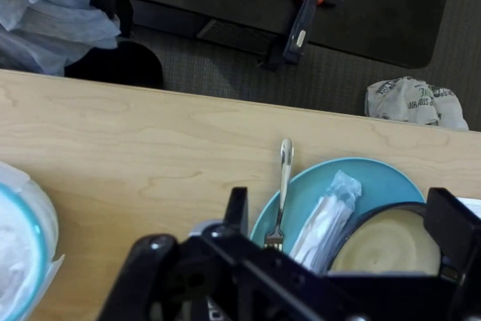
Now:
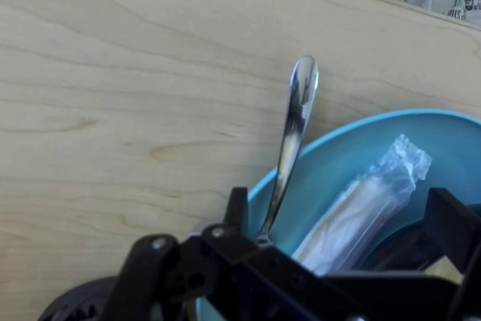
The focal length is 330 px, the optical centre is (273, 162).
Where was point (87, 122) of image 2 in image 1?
[198, 172]
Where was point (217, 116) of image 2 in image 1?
[251, 167]
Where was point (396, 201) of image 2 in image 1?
[346, 208]
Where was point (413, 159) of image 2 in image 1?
[349, 183]
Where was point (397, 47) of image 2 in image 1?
[331, 131]
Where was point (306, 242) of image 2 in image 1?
[301, 234]
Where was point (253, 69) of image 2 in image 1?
[265, 145]
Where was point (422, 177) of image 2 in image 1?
[359, 193]
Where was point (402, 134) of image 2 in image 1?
[339, 170]
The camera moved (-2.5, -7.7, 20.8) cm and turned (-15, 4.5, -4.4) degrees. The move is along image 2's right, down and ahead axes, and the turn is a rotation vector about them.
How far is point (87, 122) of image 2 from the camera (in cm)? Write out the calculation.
Match in image 1: (198, 172)
Lens distortion: small
With the camera's turn undone = (198, 172) rotated by (15, -4.5, 4.4) degrees = (170, 76)
Shift in x = 170 - 87 = 83 px
Pixels from centre = 170 - 273 = -103 px
Depth = (focal length × move right - pixels from centre × move ahead) / shift = (330 × (-2.5) - (-103) × 20.8) / 83 = (-825 - (-2142.4)) / 83 = 1317.4 / 83 = 15.9 cm
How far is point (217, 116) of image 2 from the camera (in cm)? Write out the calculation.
Match in image 1: (251, 167)
Lens distortion: small
With the camera's turn undone = (251, 167) rotated by (15, -4.5, 4.4) degrees = (227, 76)
Shift in y = 76 - 116 = -40 px
Pixels from centre = 76 - 162 = -86 px
Depth = (focal length × move down - pixels from centre × move ahead) / shift = (330 × (-7.7) - (-86) × 20.8) / (-40) = (-2541 - (-1788.8)) / (-40) = -752.2 / (-40) = 18.8 cm
